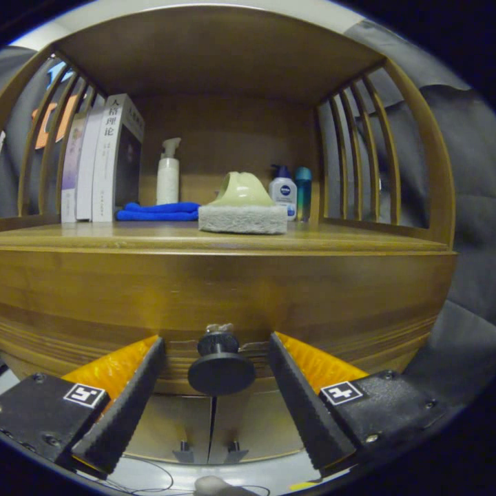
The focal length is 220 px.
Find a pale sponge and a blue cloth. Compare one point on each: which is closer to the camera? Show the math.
Pale sponge: at (251, 219), depth ≈ 15.2 cm
Blue cloth: at (180, 211), depth ≈ 33.5 cm
Comparison: 15.2 < 33.5
Answer: pale sponge
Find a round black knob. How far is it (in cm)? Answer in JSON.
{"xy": [223, 370], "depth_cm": 9.9}
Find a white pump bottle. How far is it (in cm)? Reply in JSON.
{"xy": [168, 166], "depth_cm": 41.0}
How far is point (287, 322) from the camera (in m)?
0.138
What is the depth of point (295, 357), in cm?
10.7
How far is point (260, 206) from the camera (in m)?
0.154
